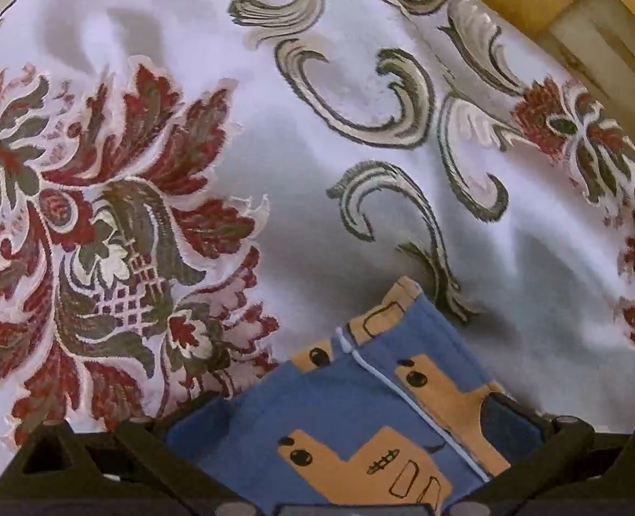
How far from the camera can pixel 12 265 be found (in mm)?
137

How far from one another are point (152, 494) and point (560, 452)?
0.084m

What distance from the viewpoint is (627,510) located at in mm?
42

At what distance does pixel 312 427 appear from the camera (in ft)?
0.478

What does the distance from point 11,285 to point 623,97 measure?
1.298 ft

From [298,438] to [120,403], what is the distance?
7.1 cm

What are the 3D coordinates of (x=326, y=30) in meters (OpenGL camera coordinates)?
(0.002, 0.101, -0.158)

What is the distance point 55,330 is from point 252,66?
131mm

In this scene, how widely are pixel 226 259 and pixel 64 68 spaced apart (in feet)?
0.384

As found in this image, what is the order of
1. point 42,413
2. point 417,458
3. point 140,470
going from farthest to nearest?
point 417,458 > point 42,413 > point 140,470

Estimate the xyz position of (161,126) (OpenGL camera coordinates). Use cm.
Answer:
(-6.1, 5.2, -14.4)

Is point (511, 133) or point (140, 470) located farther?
point (511, 133)

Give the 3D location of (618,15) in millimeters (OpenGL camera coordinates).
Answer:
(201, 179, -181)

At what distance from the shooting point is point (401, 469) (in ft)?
0.483

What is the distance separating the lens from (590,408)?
0.465 feet

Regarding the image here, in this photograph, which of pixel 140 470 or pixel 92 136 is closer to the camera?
pixel 140 470

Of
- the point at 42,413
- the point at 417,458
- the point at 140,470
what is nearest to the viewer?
the point at 140,470

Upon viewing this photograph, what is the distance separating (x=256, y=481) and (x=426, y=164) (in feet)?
0.438

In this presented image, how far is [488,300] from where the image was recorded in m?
0.153

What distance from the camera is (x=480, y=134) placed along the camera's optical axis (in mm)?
138

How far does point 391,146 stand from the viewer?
13.9 cm

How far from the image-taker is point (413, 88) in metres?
0.136

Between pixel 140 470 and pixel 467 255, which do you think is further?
pixel 467 255
